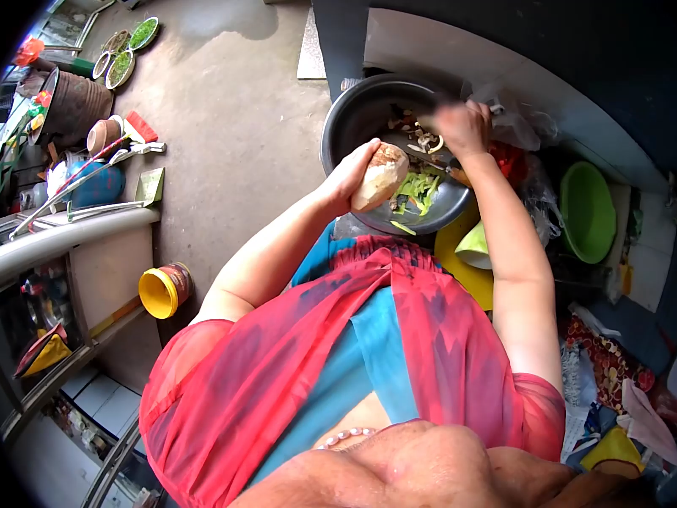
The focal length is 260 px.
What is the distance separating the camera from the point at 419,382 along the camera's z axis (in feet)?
0.631

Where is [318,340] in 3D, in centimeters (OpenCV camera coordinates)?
(-1.8, 7.4, 21.5)

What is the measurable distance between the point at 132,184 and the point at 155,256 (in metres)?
0.585

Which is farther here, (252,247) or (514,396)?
(252,247)

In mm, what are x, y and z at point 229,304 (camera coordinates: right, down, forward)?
(-142, 65, 314)

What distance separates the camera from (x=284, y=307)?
0.819ft

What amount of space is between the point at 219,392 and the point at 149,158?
1.971 meters

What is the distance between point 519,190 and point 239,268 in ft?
2.372

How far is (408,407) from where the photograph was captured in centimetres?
17.8

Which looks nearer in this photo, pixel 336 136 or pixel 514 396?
pixel 514 396

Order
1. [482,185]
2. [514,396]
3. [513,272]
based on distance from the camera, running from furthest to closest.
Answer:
[482,185] → [513,272] → [514,396]

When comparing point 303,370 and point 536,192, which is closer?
point 303,370

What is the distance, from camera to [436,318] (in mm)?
232

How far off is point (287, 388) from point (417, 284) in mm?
175

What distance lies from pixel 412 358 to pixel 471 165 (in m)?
0.303

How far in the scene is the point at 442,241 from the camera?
2.176ft

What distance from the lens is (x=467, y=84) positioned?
0.496 meters

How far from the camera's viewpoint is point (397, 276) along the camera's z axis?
290 mm

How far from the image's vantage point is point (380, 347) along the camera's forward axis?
0.216 meters

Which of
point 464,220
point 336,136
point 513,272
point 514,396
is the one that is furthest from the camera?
point 464,220

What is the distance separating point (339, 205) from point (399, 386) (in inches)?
10.00

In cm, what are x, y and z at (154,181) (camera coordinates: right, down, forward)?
(-128.1, -50.0, 142.0)

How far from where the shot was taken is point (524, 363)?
0.613 feet
